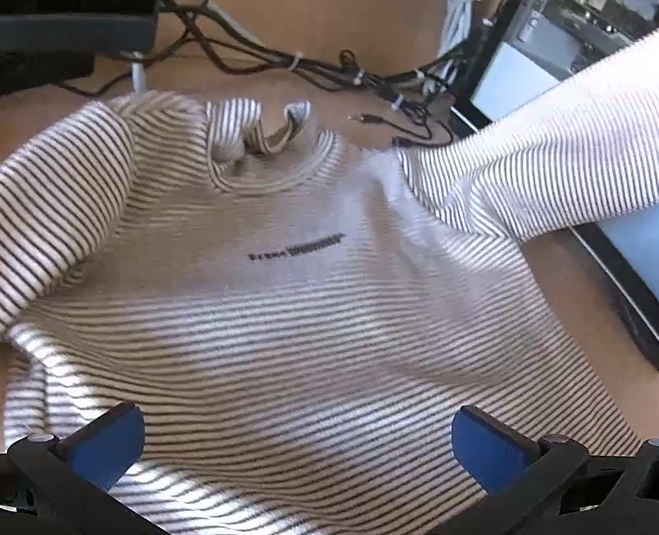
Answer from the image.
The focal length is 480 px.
- ok so the spot at pixel 252,428 and the spot at pixel 551,343, which one is further away from the camera in this shot
= spot at pixel 551,343
- How far is the spot at pixel 301,261 beyond the spot at pixel 26,360 as seen from the camera (mm)?
= 79
- between the spot at pixel 330,33 and the spot at pixel 435,501 which is further from camera
= spot at pixel 330,33
- Estimate how far from the lens the spot at pixel 68,309 is. [mm]
= 176
- I'd like to know the distance between the spot at pixel 551,343 and the spot at pixel 435,501. [mm]
= 147
